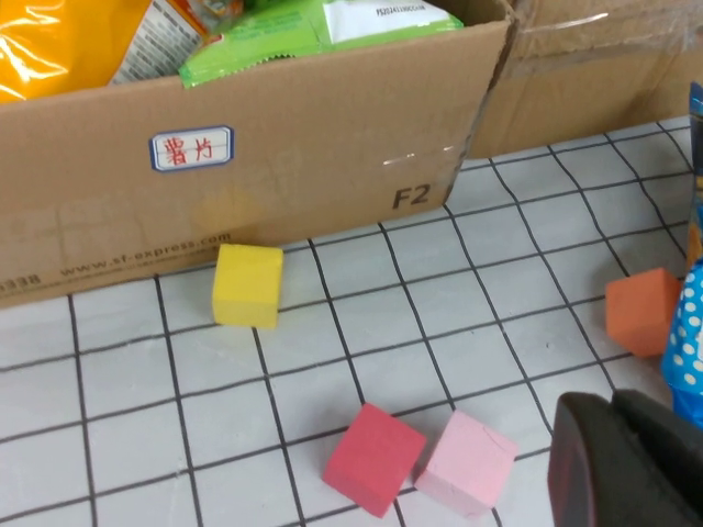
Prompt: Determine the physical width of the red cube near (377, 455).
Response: 3.4 centimeters.

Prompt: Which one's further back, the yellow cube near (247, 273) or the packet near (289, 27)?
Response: The yellow cube.

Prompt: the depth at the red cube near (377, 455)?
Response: 31.9 centimeters.

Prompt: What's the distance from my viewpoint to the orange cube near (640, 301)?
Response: 38.3 centimeters.

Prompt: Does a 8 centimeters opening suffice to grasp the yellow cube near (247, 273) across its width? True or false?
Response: True.

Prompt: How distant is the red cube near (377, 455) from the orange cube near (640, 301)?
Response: 18.1 centimeters.

